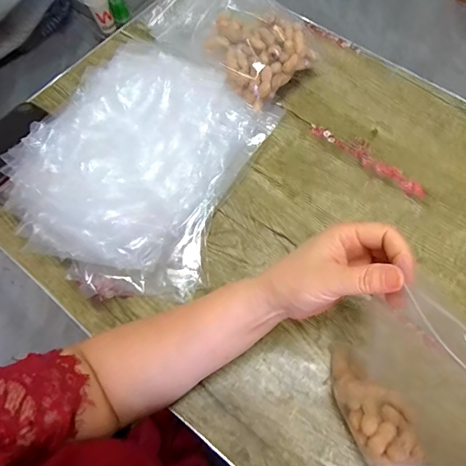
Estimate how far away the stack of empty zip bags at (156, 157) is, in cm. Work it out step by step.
Endpoints: (192, 61), (83, 291)
Physical size ≈ 31.6 cm
Apparent size = √((192 − 83)² + (291 − 61)²) = 255 px
Focal length ≈ 400 px
Depth = focal length × physical size / apparent size = 400 × 31.6 / 255 = 49.6 cm
